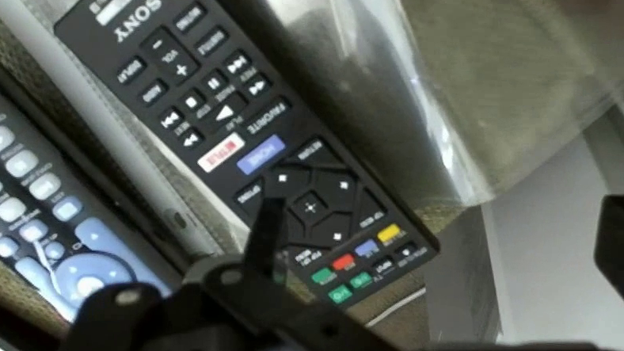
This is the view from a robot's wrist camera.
In camera coordinates, the Sony remote seen at <249, 117> has a depth of 17.3 cm.
The estimated depth of the surface at <320, 346> from the camera is 8.9 cm.
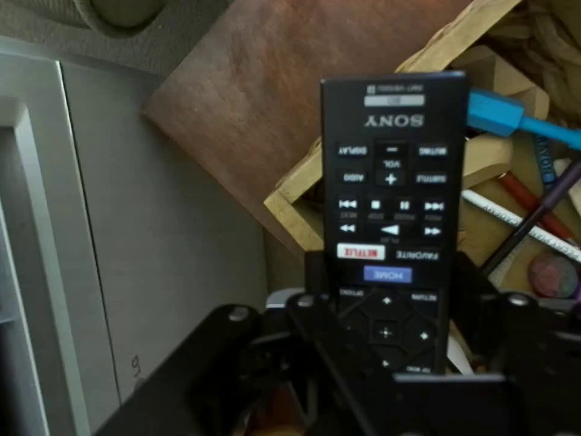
In camera coordinates, the black Sony remote seen at <394, 152> has a depth of 13.8 cm.
The estimated depth of the surface at <174, 134> from the camera is 35.1 cm.
